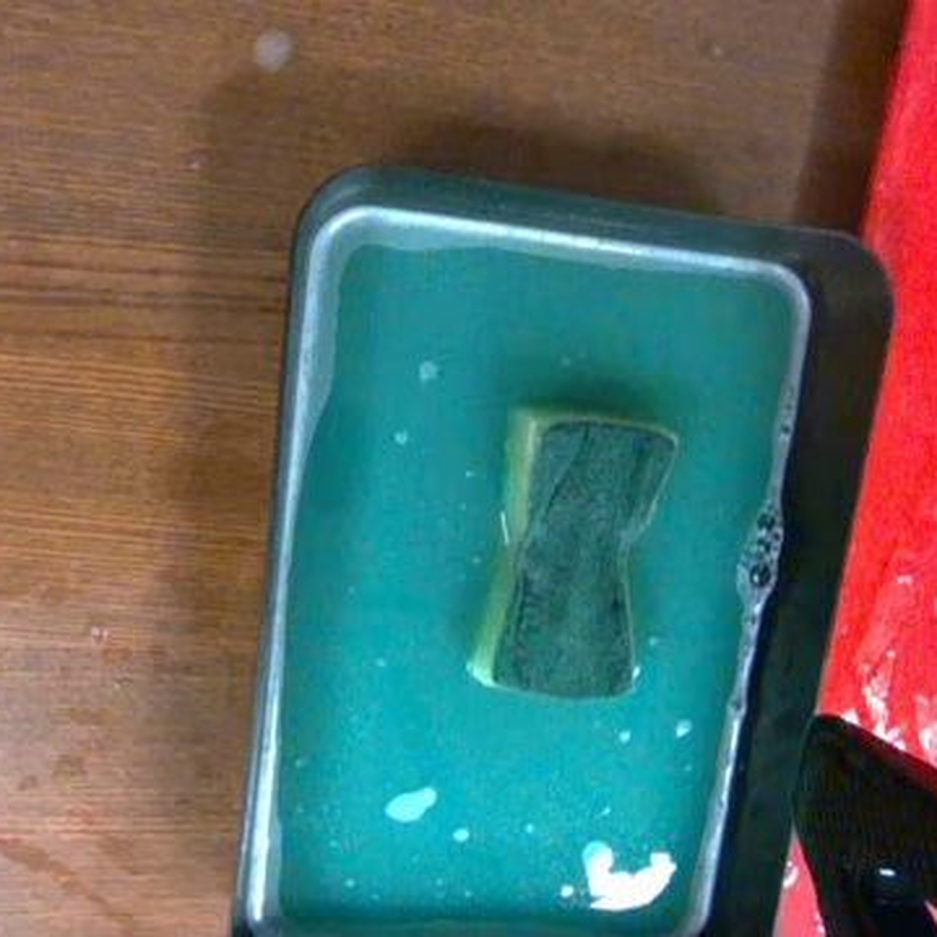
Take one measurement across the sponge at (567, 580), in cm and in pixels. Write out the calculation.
Actual size: about 9.6 cm
Opposite edges: (547, 696), (598, 412)
Size in pixels = sqrt((598 - 547)^2 + (696 - 412)^2) = 289 px
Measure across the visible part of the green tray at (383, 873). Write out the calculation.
Actual size: about 19.3 cm
Opposite edges: (270, 548), (835, 598)
Size in pixels = sqrt((835 - 270)^2 + (598 - 548)^2) = 567 px
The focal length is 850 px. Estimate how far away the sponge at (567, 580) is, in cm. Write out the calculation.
Distance = focal length * actual size / size in pixels = 850 * 9.6 / 289 = 28.2 cm
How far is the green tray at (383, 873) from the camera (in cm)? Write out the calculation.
Distance = focal length * actual size / size in pixels = 850 * 19.3 / 567 = 28.9 cm
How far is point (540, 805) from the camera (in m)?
0.307
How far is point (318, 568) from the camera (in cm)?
28.4
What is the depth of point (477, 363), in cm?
28.2
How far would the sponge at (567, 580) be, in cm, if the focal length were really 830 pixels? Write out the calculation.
Distance = focal length * actual size / size in pixels = 830 * 9.6 / 289 = 27.6 cm
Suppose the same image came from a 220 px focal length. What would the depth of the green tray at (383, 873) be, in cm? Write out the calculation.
Distance = focal length * actual size / size in pixels = 220 * 19.3 / 567 = 7.5 cm
